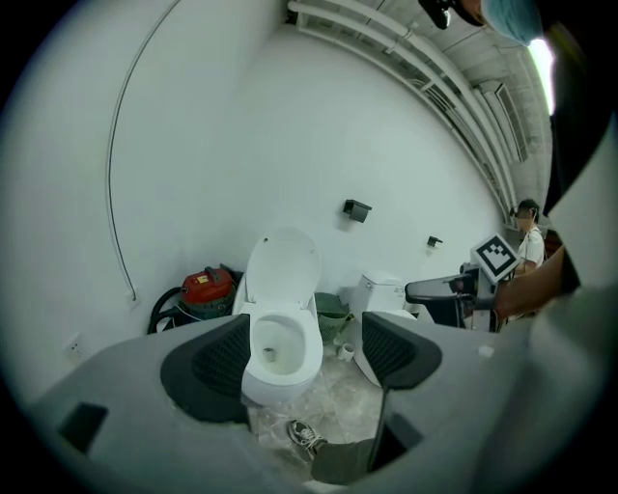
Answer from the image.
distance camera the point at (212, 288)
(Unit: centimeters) 68.6cm
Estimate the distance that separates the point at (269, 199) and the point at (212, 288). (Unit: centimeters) 66.6cm
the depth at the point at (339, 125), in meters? 0.918m
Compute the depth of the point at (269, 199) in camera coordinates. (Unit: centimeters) 96.2cm
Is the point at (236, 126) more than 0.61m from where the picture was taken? Yes
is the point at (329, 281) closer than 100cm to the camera No
